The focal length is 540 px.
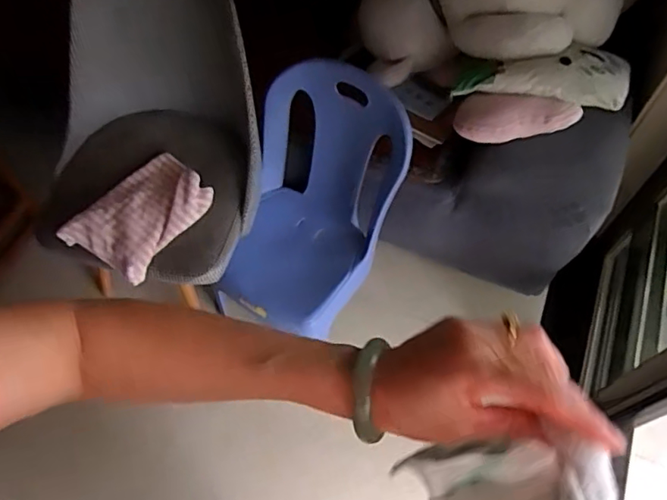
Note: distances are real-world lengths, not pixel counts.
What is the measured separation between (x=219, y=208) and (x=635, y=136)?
3.274 ft

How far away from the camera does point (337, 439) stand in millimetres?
1359

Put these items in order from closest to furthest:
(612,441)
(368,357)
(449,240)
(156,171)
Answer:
1. (612,441)
2. (368,357)
3. (156,171)
4. (449,240)

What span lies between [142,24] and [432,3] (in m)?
0.643

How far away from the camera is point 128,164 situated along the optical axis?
1.316 metres

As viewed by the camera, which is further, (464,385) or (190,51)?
(190,51)

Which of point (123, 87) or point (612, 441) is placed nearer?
point (612, 441)

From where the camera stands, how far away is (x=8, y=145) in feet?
5.272

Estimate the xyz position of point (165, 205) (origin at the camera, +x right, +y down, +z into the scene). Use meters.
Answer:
(-0.346, -0.091, 1.121)

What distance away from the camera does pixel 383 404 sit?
1.059ft

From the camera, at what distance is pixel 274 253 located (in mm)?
1311

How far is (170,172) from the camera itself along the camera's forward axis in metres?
1.177

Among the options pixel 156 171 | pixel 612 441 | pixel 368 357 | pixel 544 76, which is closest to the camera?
pixel 612 441

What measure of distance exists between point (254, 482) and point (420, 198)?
80.0 centimetres

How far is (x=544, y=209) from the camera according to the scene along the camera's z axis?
117.7cm

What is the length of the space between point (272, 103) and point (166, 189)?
0.289 m

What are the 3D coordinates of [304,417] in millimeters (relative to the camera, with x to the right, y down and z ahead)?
(-74, 424, 1374)

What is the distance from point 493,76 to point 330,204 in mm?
447

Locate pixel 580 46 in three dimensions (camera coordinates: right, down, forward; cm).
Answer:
(52.3, -43.0, 114.9)

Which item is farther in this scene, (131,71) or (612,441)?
(131,71)

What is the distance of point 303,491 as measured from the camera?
1319 mm

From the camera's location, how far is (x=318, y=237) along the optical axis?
1296mm

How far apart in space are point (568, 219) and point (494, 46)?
1.295ft
